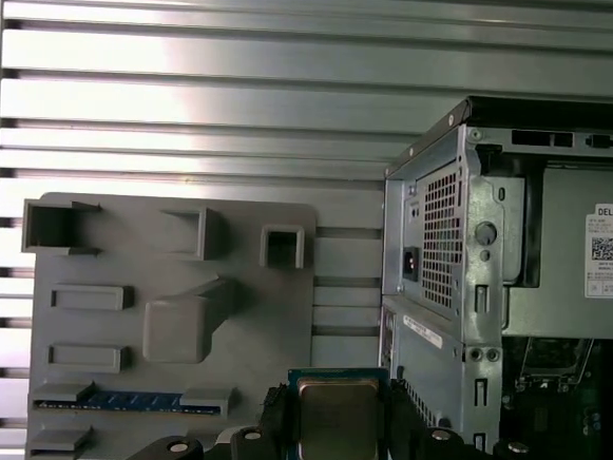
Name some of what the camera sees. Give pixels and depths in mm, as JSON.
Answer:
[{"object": "grey fixture plate", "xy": [240, 329], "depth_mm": 328}, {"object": "cpu", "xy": [338, 418], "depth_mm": 148}]

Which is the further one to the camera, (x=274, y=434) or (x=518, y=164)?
(x=518, y=164)

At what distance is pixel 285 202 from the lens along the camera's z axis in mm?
337

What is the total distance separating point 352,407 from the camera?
148 millimetres

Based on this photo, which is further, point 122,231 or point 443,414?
point 122,231

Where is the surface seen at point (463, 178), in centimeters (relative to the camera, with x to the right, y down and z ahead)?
(6.5, -2.1, 17.1)

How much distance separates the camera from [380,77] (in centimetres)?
34.3

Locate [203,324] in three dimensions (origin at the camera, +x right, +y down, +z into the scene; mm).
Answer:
(-47, 43, 191)

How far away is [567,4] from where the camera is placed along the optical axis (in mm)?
349

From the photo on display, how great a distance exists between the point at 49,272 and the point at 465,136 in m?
0.32

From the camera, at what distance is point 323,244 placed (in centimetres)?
33.7

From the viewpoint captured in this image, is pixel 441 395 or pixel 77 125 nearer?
pixel 441 395

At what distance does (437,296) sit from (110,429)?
0.888ft

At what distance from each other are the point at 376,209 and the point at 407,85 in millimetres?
105

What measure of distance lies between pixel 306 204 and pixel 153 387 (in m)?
0.19

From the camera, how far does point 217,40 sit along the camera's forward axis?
342mm

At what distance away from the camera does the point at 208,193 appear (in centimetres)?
33.7

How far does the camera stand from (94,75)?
0.34 m
